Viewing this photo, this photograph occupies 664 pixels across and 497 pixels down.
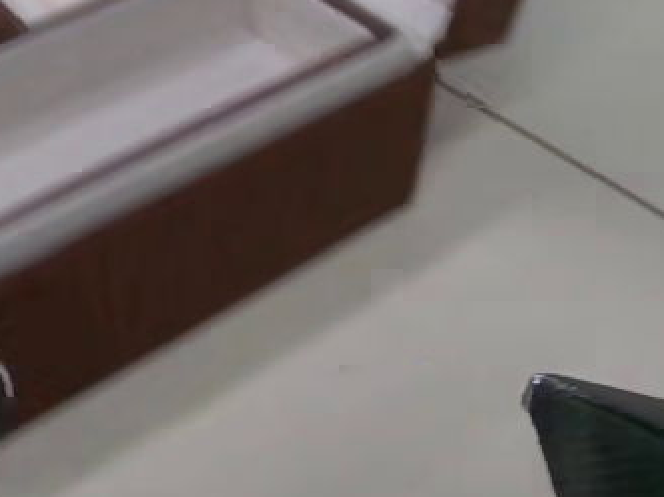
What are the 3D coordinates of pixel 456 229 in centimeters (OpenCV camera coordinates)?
(3.6, -0.5, 24.2)

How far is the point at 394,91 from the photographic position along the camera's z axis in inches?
8.04

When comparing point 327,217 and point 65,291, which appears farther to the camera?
point 327,217

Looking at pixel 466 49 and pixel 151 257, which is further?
pixel 466 49

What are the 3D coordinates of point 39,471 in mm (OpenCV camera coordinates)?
(-72, 55, 180)

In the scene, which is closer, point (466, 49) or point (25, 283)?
point (25, 283)

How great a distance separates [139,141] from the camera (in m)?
0.19

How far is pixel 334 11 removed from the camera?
0.22 meters

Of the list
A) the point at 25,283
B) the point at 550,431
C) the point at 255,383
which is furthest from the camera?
the point at 255,383

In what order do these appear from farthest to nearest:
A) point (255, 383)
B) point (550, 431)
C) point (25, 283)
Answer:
1. point (255, 383)
2. point (25, 283)
3. point (550, 431)

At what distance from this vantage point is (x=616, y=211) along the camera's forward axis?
24.8 centimetres

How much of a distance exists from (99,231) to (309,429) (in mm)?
72

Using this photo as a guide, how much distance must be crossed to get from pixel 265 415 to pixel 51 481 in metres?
0.06

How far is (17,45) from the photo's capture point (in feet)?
0.65

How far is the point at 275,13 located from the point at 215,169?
0.07 metres

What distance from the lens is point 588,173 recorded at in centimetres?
26.2

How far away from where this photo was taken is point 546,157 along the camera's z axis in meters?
0.26

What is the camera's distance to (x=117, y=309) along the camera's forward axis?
7.12 inches

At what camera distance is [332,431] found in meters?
0.19

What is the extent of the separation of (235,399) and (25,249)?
0.231 feet

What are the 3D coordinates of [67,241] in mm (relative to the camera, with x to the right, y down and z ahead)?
(-55, -2, 158)

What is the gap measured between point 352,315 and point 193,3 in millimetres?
97

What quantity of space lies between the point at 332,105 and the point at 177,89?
0.04 meters
